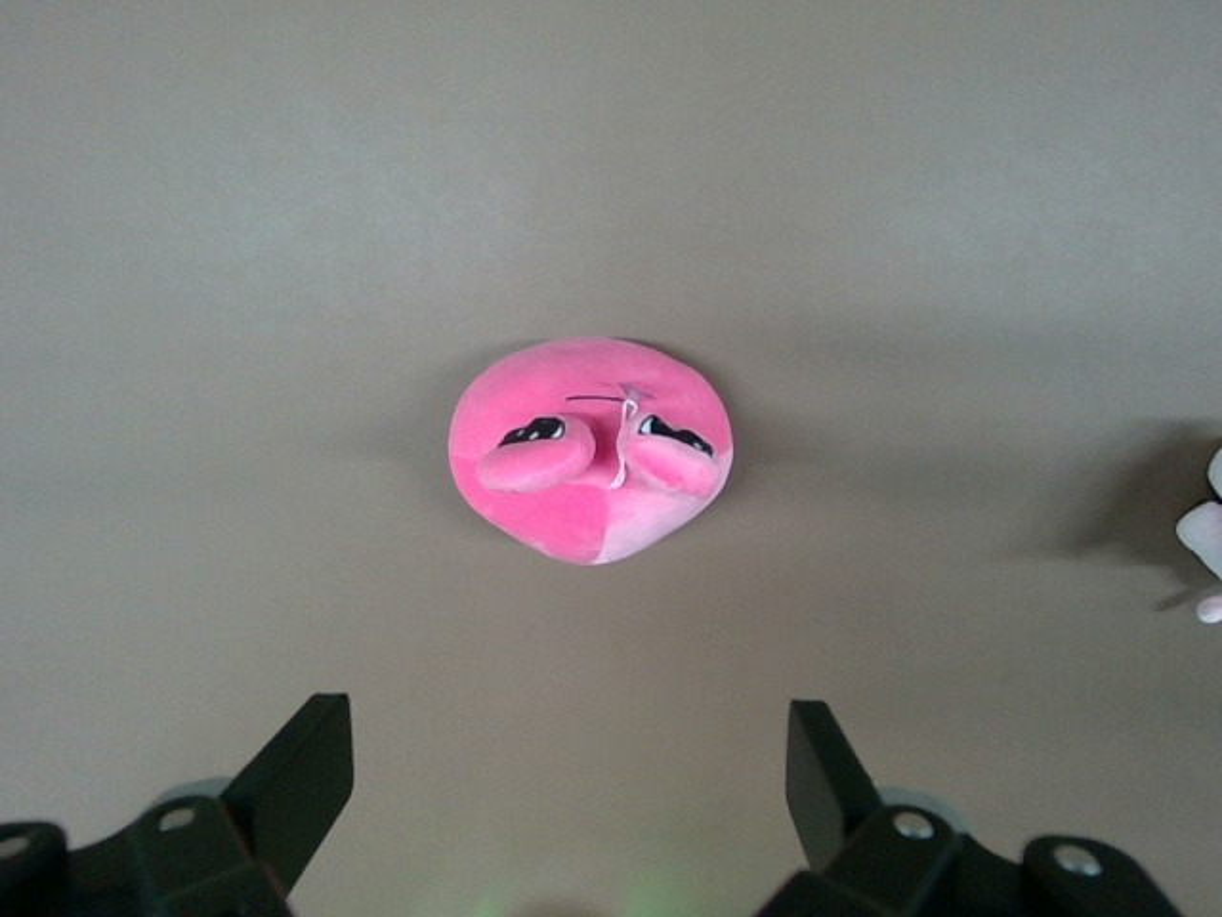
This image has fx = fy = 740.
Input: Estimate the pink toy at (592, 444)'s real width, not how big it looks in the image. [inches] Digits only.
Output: 7.2
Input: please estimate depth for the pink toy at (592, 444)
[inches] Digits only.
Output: 16.2
